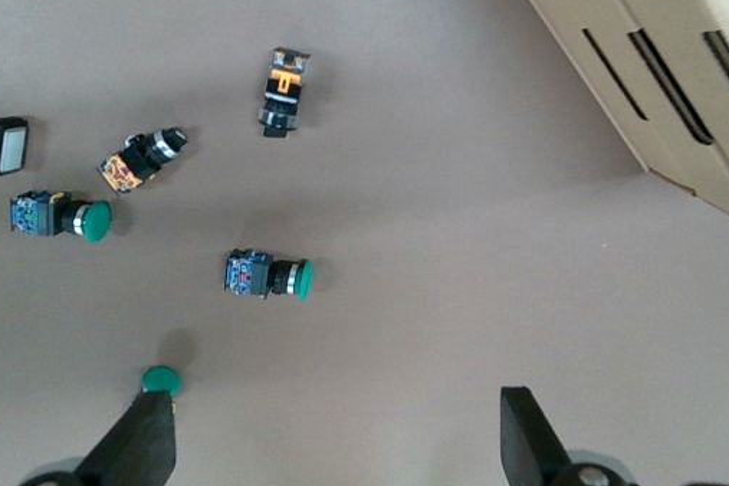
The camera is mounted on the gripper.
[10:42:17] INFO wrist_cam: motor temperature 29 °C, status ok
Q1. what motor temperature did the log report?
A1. the log reported a motor temperature of 29 °C.

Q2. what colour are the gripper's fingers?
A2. black or dark grey

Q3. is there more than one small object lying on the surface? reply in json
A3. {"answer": "yes"}

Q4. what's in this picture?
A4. a top-down view of several small camera-like gadgets, some with green round ends, scattered on a plain grey surface, with a tan box with dark slots in the corner and dark gripper fingers at the bottom.

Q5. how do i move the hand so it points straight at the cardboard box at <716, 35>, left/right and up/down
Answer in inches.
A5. right 6.7 inches, up 4.8 inches

